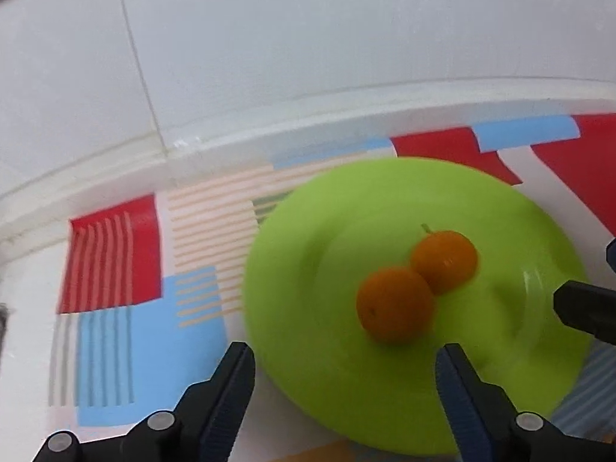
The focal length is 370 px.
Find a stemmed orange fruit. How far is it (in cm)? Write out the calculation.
Position in the image: (444, 260)
Edges: (425, 237), (466, 282)
Size in pixels = sqrt((466 - 425)**2 + (282 - 237)**2) = 61 px
Physical size ~ 3.6 cm
Depth = focal length * physical size / size in pixels = 370 * 3.6 / 61 = 21.8 cm
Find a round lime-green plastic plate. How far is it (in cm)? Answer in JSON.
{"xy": [289, 329], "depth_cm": 19.5}
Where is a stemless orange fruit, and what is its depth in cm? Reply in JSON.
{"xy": [395, 312], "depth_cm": 18.5}
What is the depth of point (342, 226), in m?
0.253
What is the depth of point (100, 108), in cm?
22.0
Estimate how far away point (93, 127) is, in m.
0.228
